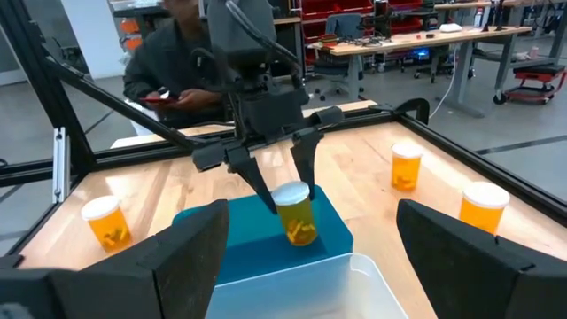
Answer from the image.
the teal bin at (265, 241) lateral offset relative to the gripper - Left by 4 cm
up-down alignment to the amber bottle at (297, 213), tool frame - Down by 11 cm
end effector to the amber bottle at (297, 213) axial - 19 cm
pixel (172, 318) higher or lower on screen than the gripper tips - Lower
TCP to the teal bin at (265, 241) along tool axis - 22 cm
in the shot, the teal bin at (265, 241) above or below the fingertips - Below
